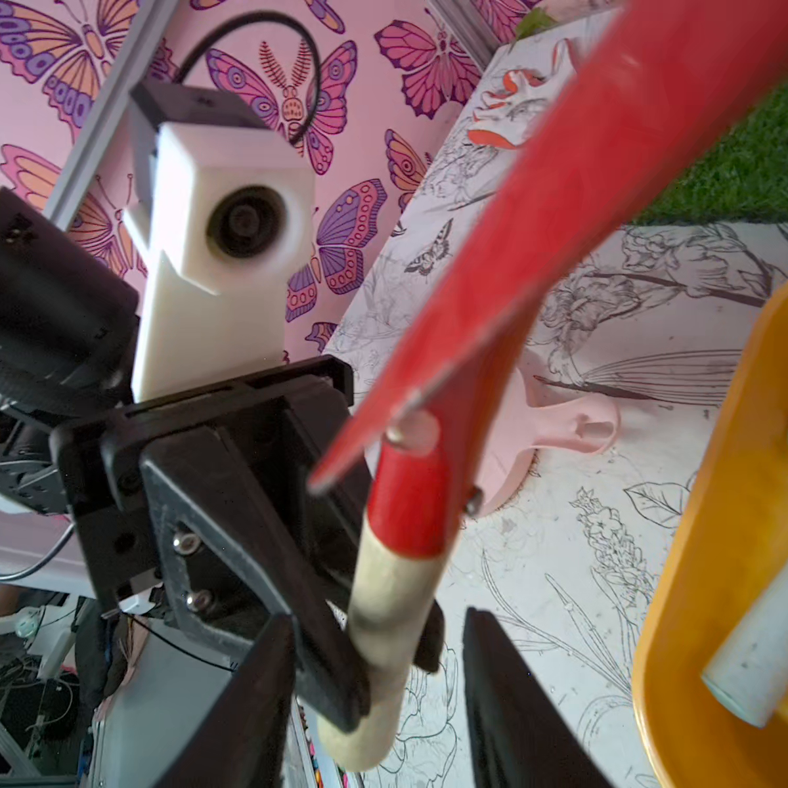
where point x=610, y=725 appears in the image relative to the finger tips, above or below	below
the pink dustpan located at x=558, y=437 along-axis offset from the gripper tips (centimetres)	19.7
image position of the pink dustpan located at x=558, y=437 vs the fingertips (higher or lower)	higher
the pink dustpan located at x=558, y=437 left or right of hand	right
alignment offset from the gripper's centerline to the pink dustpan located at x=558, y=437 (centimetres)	12.1 right and 7.8 down
